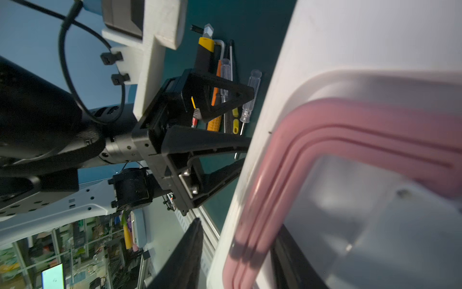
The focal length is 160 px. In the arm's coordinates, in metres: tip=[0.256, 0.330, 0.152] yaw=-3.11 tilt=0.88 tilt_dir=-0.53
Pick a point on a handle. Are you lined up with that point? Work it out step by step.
Handle: pixel (262, 190)
Going straight down, the gripper lands at: (238, 223)
Error right in the picture ≈ 0.025 m
Error up in the picture ≈ 0.028 m
Picture right, in the arm's axes = (cos(yaw), sin(yaw)) = (cos(-3.11), sin(-3.11)) = (-1.000, -0.032)
Picture up, in the arm's axes = (-sin(yaw), cos(yaw)) = (0.032, -1.000)
Move = error right × picture right + error up × picture up = 0.025 × (-1.000, -0.032) + 0.028 × (0.032, -1.000) = (-0.024, -0.029) m
New position = tip + move = (0.256, 0.330) + (-0.024, -0.029) = (0.232, 0.301) m
Length of the move = √((-0.024)² + (-0.029)²) = 0.038 m
Lined up (within 0.02 m)? 0.038 ≥ 0.02, so no
